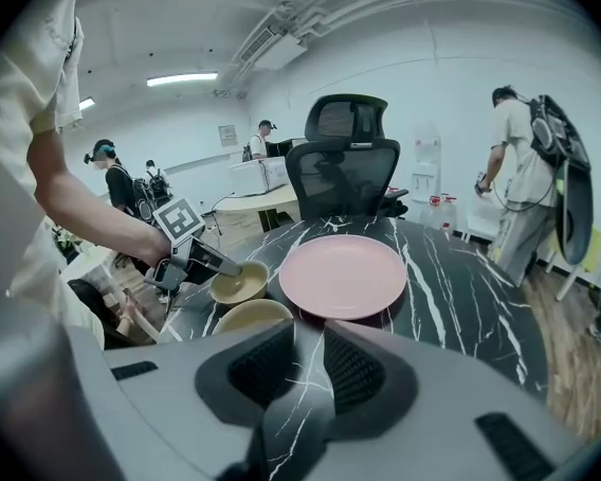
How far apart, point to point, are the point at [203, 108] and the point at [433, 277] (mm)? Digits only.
5119

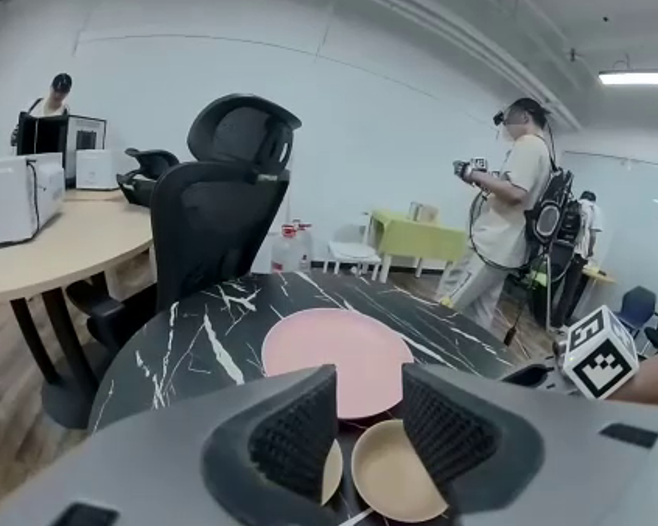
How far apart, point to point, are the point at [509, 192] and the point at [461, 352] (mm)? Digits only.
916

